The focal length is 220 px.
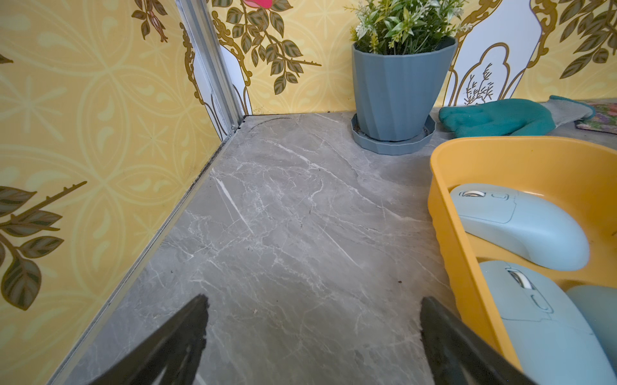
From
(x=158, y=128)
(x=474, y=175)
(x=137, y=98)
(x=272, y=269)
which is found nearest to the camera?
(x=272, y=269)

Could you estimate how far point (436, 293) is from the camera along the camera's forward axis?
188 mm

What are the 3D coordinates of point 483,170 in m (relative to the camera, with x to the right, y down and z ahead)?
(0.195, -0.017, 0.242)

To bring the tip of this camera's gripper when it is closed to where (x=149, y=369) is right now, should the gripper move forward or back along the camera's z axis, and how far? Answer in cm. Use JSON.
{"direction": "back", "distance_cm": 3.2}

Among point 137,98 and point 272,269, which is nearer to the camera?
point 272,269

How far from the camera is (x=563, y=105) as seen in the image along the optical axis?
0.355 metres

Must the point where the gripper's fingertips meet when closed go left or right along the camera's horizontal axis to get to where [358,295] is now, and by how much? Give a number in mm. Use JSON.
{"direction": "right", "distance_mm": 43}

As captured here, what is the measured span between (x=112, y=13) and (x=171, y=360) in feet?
1.255

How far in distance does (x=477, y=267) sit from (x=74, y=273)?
380 millimetres

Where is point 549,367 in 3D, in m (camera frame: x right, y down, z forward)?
(0.133, 0.095, 0.120)

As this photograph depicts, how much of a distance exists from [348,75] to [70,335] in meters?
0.536

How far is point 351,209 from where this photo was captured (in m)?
0.265

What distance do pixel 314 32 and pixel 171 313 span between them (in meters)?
0.452

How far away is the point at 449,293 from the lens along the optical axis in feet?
0.613

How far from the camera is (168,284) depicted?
223 mm

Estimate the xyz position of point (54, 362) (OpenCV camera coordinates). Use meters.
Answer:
(-0.261, 0.168, 0.220)

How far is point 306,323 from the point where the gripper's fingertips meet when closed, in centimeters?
10.5

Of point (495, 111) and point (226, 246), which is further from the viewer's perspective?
point (495, 111)

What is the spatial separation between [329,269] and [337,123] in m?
0.282

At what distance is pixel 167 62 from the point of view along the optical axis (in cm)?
35.2

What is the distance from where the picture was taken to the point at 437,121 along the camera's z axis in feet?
1.243

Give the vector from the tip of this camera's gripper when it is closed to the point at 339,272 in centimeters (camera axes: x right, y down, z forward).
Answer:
(2.8, 2.8, 11.6)

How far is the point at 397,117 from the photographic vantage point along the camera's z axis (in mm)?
303

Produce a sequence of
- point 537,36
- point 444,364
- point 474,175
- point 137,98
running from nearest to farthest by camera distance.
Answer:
point 444,364, point 474,175, point 137,98, point 537,36

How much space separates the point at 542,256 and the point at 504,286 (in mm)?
59

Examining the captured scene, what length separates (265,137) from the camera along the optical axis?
413 millimetres

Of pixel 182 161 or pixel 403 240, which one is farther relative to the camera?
pixel 182 161
